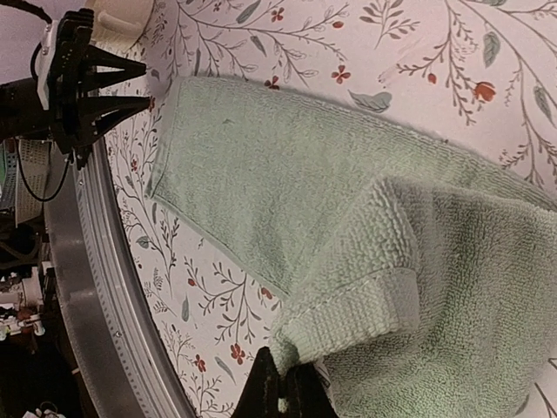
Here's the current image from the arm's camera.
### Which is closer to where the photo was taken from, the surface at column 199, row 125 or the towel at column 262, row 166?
the towel at column 262, row 166

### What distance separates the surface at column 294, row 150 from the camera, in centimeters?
around 19.1 centimeters

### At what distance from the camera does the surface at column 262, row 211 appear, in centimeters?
around 20.7 centimeters

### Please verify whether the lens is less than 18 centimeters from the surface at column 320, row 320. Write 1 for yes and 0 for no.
1

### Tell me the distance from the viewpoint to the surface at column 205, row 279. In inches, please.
around 9.8 inches

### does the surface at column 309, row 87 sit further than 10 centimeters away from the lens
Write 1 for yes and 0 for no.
1

